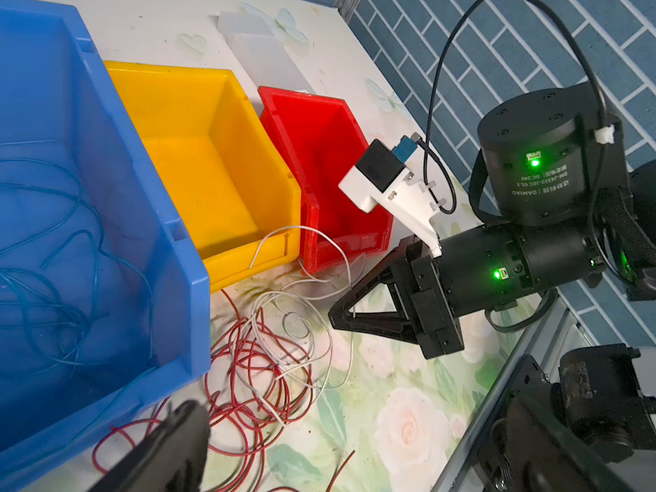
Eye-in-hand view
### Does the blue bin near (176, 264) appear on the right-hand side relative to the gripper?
No

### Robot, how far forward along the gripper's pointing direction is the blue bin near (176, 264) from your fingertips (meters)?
That'd be 0.090 m.

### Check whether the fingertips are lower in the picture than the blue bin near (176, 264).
Yes.

